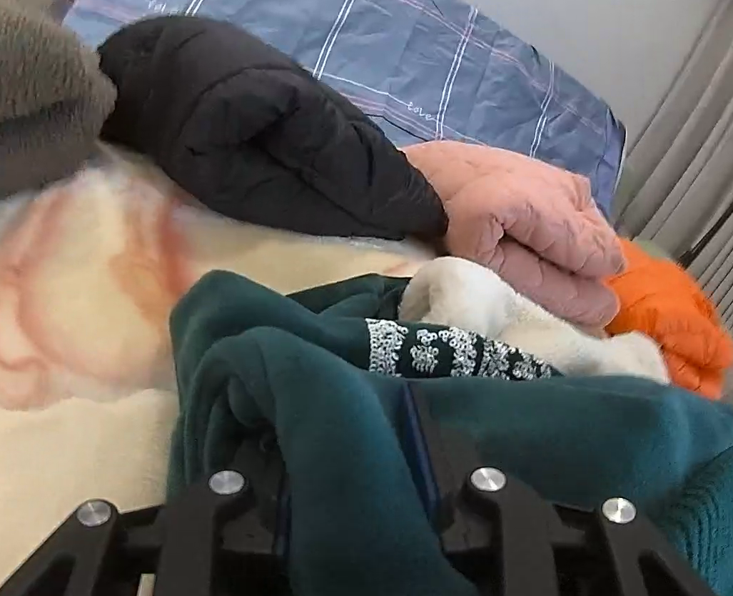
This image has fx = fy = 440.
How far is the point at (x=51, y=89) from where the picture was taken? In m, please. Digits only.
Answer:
0.159
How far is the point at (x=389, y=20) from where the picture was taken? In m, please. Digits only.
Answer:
0.874
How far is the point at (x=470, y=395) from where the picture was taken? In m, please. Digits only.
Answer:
0.129
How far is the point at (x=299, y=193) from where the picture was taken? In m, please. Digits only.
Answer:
0.270
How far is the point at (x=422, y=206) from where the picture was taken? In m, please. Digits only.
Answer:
0.336
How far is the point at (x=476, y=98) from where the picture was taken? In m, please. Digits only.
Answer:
0.989
